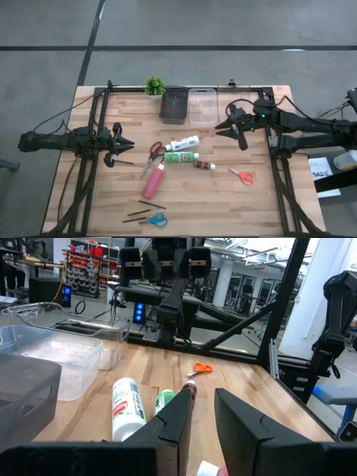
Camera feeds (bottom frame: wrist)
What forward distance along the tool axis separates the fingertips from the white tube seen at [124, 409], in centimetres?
16.7 centimetres
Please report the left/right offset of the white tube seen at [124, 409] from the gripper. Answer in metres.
0.095 metres to the left
